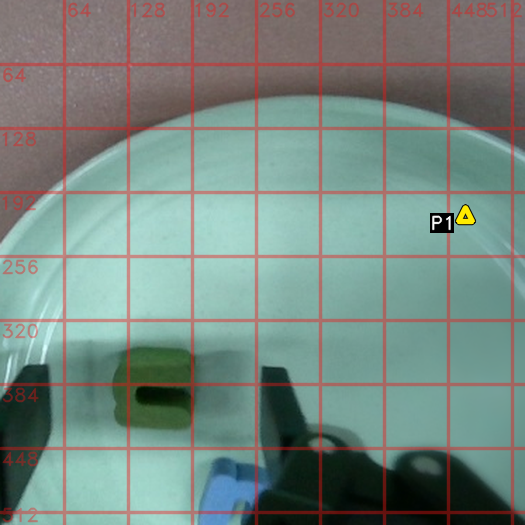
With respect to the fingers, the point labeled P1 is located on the right.
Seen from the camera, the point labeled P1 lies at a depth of 5.8 inches.
